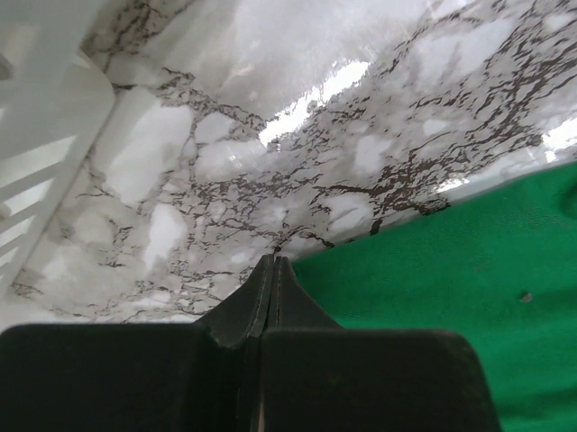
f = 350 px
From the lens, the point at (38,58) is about 0.075 m away.
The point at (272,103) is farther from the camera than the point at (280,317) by 0.045 m.
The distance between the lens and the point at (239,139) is 0.138 m.
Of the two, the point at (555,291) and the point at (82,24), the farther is the point at (555,291).
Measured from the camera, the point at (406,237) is 0.136 m away.
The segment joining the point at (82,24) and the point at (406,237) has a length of 0.119 m.
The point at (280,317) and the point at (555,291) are 0.107 m apart.
